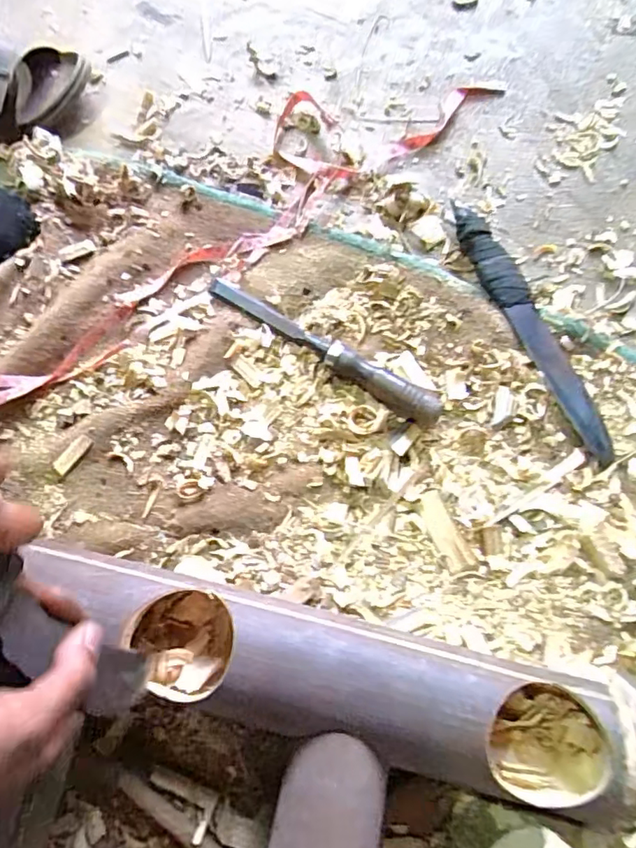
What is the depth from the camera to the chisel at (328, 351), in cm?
47.9
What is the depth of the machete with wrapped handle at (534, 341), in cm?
48.1
